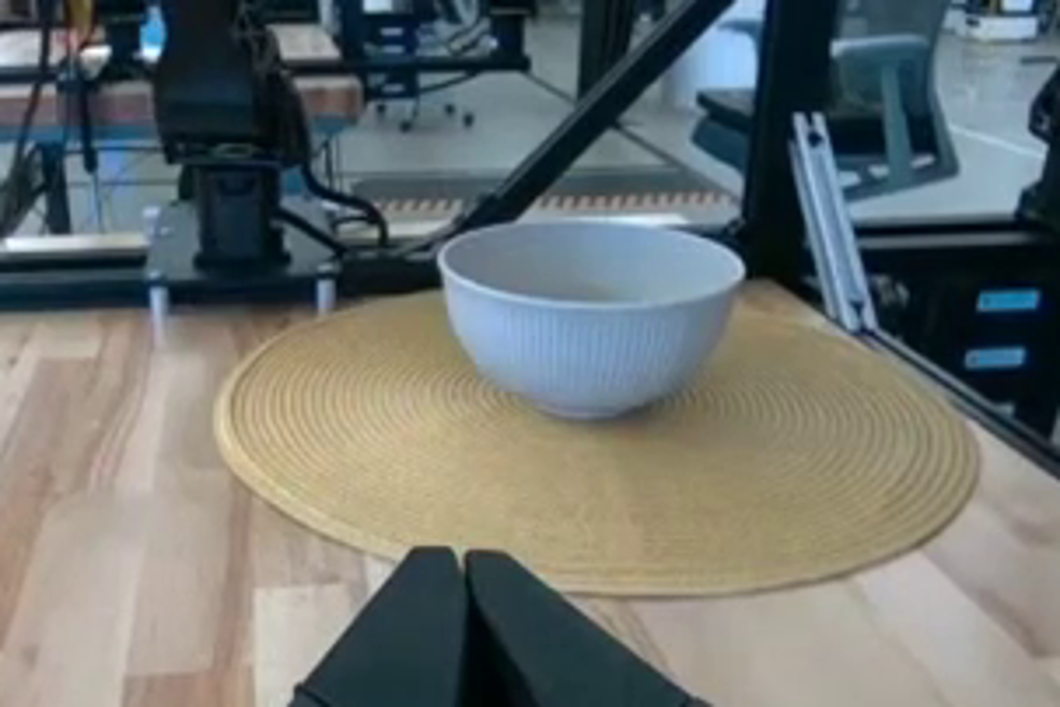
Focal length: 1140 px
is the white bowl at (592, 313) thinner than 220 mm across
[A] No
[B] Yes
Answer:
[B] Yes
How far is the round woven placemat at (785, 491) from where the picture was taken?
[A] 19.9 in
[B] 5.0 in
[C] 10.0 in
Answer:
[A] 19.9 in
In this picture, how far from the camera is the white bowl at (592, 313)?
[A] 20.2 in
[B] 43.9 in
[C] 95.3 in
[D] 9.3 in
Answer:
[A] 20.2 in
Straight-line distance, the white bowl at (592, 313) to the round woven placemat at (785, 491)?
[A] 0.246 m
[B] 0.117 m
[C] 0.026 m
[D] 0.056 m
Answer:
[B] 0.117 m
